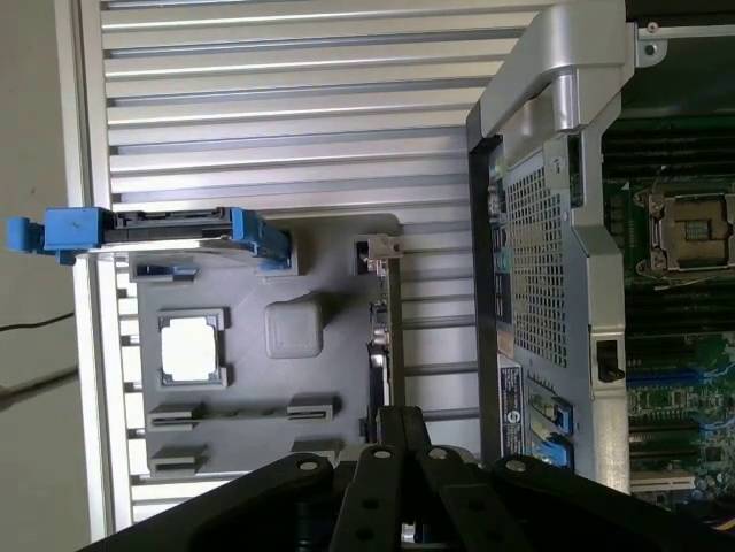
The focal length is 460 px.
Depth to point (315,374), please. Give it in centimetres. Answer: about 37.4 cm
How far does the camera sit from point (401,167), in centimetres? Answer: about 37.8 cm
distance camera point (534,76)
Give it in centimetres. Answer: about 22.3 cm
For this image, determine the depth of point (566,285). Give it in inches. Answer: about 9.1 in
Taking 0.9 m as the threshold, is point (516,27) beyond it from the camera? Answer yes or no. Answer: no
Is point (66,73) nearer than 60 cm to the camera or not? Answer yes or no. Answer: yes
